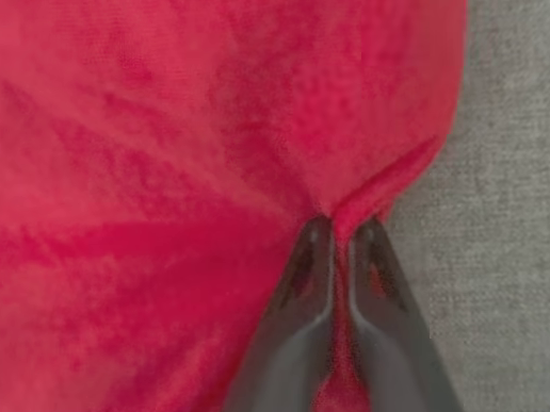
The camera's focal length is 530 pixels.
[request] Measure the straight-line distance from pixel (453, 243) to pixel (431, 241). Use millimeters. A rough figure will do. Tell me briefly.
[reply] Around 4 mm, point to point.
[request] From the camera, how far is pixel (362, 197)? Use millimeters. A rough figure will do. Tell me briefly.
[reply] 95 mm or so.
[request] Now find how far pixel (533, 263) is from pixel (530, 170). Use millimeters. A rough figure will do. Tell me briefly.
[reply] Around 17 mm, point to point.
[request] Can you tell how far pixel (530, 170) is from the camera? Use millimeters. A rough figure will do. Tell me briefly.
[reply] Maybe 91 mm.
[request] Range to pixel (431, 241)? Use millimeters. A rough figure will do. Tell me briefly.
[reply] Approximately 98 mm.
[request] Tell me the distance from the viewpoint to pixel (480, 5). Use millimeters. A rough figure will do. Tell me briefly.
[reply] 91 mm, roughly.
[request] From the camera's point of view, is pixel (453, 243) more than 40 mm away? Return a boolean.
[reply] True
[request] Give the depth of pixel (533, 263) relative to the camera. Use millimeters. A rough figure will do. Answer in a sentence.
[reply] I'd estimate 92 mm.
